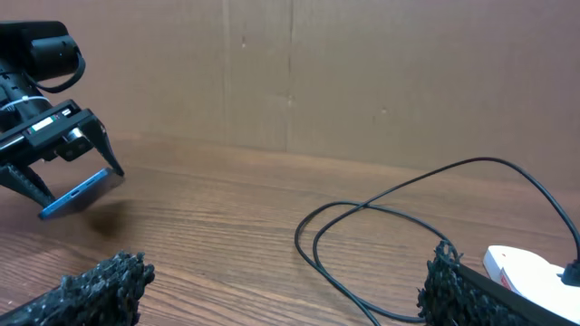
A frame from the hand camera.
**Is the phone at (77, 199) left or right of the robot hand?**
left

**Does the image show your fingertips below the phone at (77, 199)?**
yes

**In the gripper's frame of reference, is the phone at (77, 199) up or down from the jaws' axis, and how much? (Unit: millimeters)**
93 mm down

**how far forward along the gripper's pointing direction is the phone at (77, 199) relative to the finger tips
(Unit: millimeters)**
190 mm

